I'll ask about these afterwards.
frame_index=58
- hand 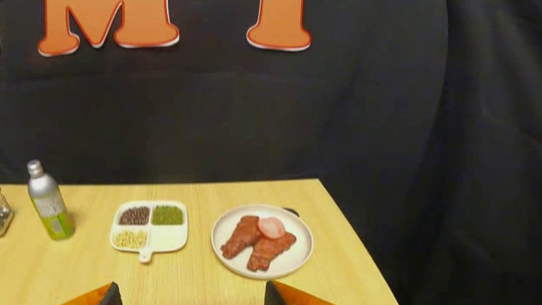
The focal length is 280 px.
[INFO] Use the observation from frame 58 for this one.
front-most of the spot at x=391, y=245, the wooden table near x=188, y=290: wooden table near x=188, y=290
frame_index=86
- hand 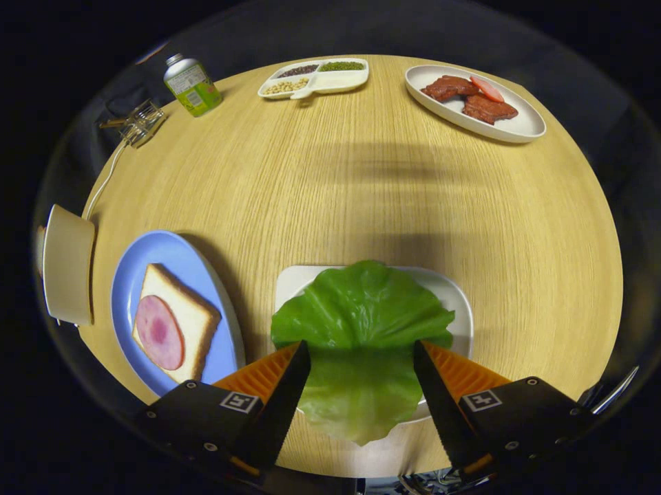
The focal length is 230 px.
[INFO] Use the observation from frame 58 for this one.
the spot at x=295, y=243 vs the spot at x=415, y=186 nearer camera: spot at x=295, y=243
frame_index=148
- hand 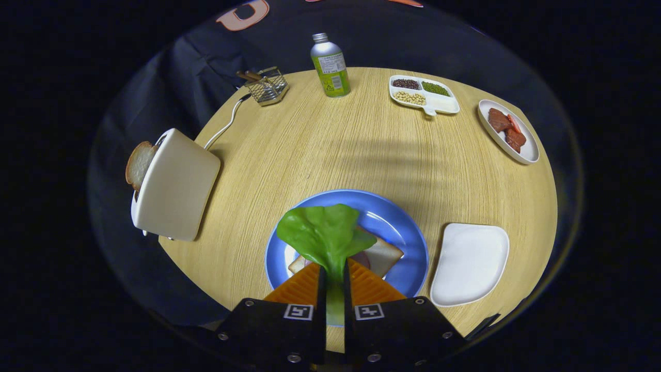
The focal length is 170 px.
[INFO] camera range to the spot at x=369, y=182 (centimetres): 25
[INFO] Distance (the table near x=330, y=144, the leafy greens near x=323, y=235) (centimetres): 20
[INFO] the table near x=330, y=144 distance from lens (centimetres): 29
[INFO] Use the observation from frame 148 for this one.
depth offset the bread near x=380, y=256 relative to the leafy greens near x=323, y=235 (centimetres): 4
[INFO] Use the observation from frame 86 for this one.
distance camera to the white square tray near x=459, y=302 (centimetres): 14
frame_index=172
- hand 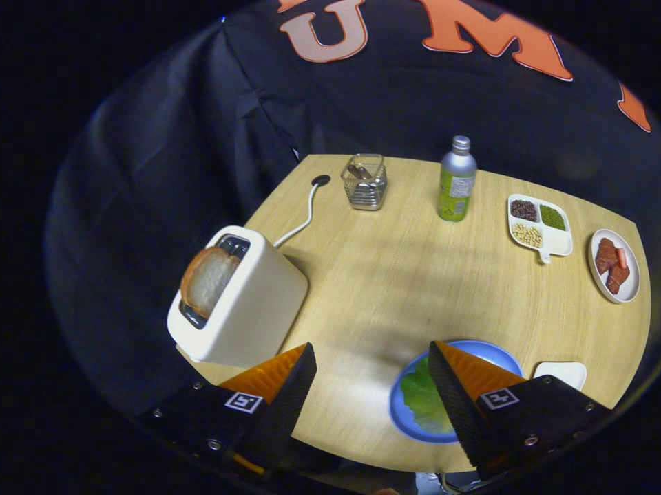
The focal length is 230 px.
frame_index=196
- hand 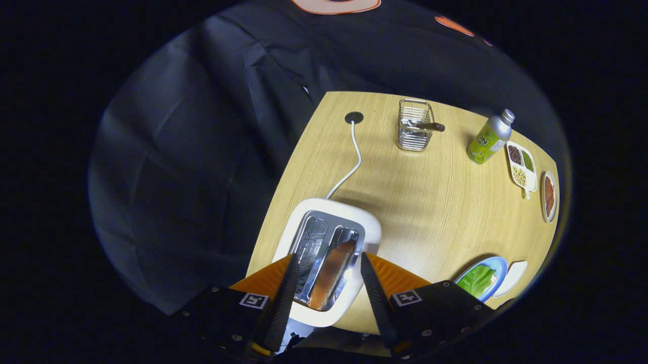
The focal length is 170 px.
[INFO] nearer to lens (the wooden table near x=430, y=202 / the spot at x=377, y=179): wooden table near x=430, y=202
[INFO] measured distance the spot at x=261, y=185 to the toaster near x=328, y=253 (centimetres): 66
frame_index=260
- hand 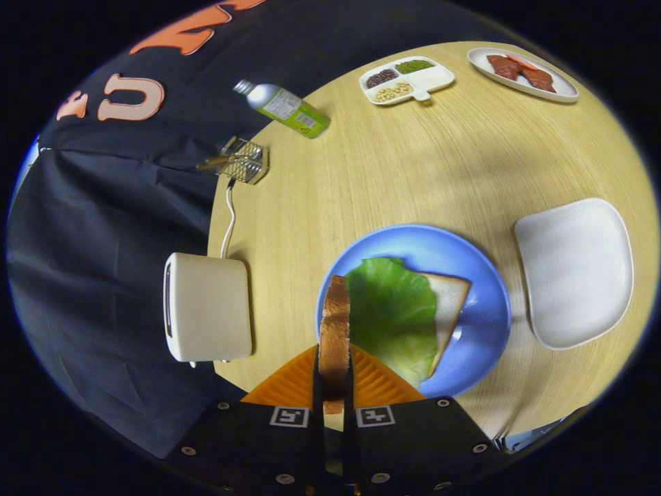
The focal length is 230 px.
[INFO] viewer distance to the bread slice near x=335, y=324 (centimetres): 12
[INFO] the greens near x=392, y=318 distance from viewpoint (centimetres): 20
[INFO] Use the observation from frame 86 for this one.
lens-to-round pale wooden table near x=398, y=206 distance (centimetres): 18
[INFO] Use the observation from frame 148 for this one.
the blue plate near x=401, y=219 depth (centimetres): 20
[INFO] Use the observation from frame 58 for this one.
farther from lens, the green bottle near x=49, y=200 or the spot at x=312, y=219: spot at x=312, y=219
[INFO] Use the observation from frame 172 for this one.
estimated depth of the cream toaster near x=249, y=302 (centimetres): 28
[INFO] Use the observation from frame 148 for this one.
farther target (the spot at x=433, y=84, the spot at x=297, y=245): spot at x=433, y=84
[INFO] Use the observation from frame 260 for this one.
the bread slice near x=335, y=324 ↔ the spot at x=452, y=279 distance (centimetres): 13
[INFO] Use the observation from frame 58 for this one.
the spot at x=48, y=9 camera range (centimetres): 41
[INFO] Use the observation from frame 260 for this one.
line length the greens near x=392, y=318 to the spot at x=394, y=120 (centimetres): 31
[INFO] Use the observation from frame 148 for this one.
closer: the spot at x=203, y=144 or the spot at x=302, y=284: spot at x=302, y=284
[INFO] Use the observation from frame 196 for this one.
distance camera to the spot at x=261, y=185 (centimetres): 77
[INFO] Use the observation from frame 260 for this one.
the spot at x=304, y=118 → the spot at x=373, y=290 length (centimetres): 35
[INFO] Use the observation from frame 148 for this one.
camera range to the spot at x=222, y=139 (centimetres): 38
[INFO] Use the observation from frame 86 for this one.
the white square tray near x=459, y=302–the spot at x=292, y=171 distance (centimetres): 19
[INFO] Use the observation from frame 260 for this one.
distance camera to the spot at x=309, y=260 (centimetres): 34
